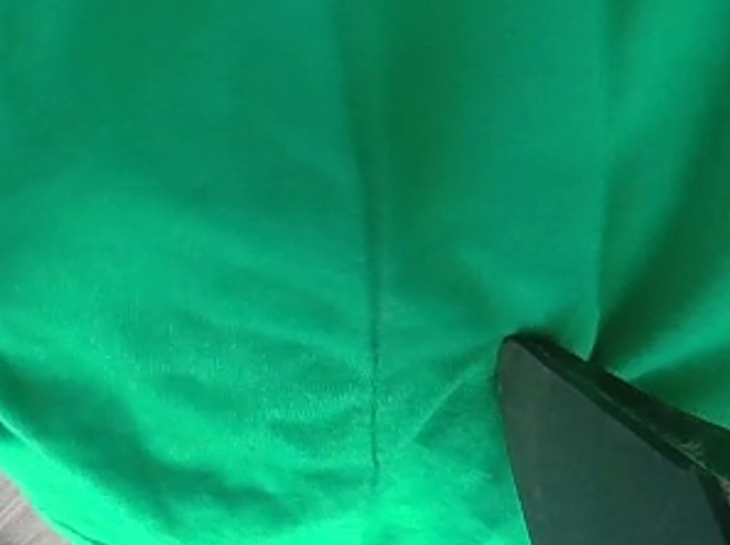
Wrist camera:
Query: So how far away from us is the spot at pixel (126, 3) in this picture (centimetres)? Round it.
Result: approximately 12 centimetres
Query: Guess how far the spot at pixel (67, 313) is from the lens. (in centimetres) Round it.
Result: approximately 16 centimetres
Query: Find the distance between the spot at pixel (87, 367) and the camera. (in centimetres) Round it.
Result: approximately 16 centimetres
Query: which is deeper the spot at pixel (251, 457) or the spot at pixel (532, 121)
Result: the spot at pixel (251, 457)
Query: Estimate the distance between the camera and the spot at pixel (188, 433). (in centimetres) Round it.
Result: approximately 17 centimetres
